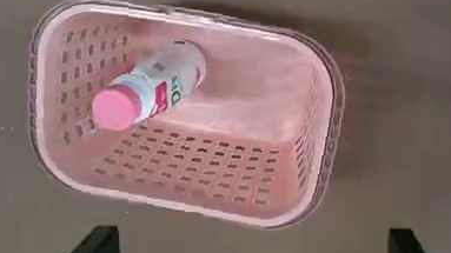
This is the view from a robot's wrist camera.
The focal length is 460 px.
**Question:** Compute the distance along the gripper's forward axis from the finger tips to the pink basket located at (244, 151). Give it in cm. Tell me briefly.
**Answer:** The pink basket is 41.8 cm ahead.

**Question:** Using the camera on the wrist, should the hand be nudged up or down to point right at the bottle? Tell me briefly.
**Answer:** Looks like up.

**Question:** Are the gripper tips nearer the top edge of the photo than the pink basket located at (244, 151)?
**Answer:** Nope.

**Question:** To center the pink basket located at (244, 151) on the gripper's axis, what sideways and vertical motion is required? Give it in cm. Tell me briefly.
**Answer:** Go 4.6 cm to the left and 8.5 cm down.

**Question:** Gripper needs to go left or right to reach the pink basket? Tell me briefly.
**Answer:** Left, no doubt.

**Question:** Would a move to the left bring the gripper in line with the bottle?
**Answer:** yep

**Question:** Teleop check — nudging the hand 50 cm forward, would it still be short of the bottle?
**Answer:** nope

